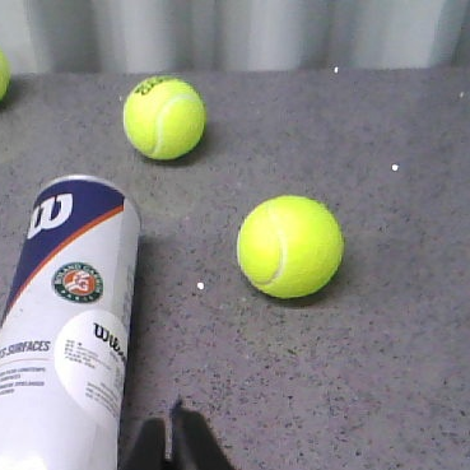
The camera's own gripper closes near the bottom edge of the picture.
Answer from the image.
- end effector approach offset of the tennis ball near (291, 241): 11 inches.
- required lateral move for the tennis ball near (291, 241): Right.
